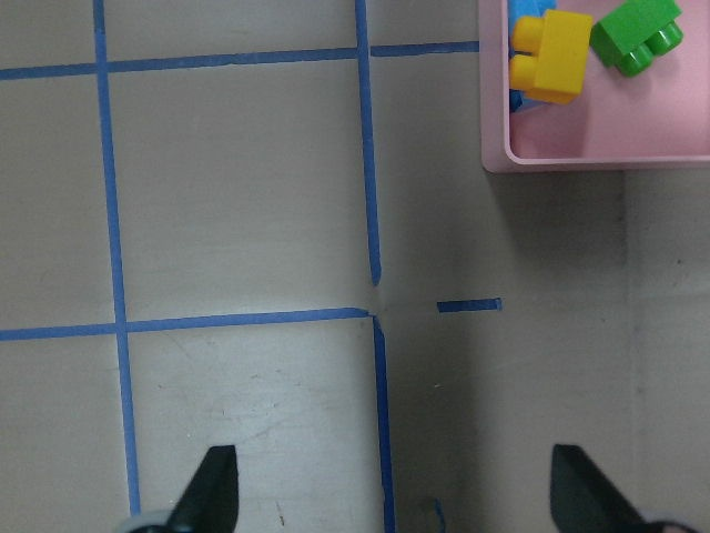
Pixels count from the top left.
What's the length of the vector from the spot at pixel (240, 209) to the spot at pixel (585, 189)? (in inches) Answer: 12.7
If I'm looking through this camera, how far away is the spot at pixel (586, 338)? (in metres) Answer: 0.486
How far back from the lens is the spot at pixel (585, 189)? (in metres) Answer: 0.481
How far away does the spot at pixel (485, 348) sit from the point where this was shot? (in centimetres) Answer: 48.6
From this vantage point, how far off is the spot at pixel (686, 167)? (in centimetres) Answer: 46.3
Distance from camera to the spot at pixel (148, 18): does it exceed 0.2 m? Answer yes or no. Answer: yes
